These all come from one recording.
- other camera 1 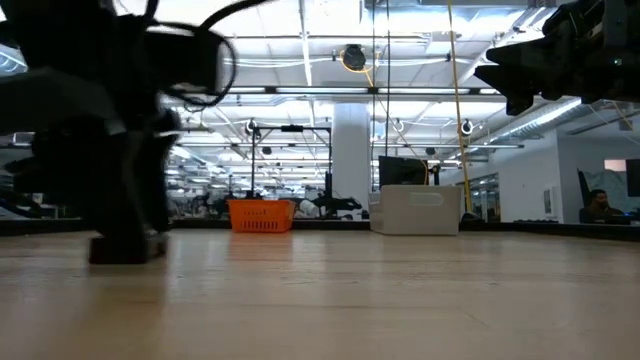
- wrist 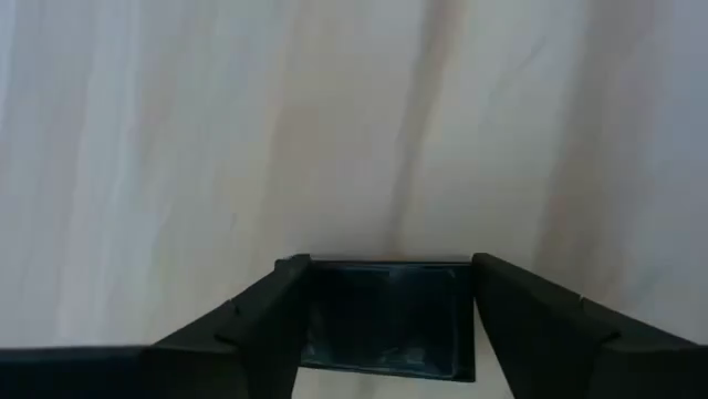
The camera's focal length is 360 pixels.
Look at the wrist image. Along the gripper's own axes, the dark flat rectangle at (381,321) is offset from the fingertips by 0.3 cm left, 1.5 cm down and 0.8 cm back.
